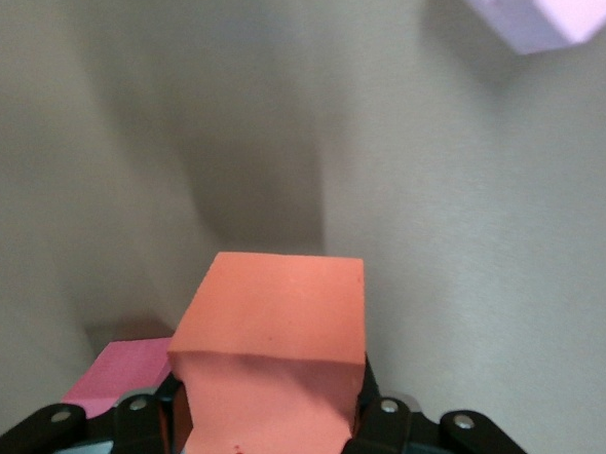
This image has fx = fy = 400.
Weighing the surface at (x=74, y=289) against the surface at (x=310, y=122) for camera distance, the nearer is the surface at (x=310, y=122).
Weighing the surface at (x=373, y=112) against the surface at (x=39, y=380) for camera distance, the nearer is the surface at (x=373, y=112).
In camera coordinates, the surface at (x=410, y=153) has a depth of 22.2 cm.
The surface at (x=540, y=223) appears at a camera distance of 22.5 cm.
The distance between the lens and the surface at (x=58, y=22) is 22.2 cm.
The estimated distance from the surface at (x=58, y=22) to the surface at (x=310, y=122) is 15.2 cm.
